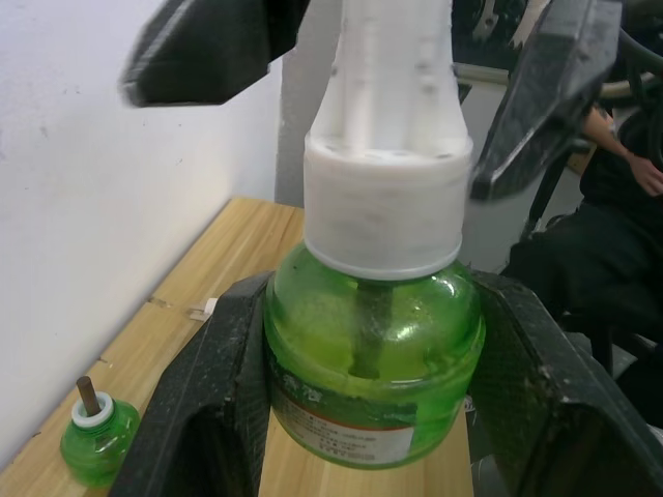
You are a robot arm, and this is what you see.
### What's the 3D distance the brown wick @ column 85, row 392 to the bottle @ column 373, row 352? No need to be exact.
21 centimetres

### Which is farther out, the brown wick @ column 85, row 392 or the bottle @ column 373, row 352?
the brown wick

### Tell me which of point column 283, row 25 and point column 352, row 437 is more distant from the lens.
point column 283, row 25

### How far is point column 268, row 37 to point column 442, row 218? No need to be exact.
6 centimetres

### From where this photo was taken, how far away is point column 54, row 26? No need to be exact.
23 centimetres

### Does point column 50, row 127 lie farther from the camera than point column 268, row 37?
yep

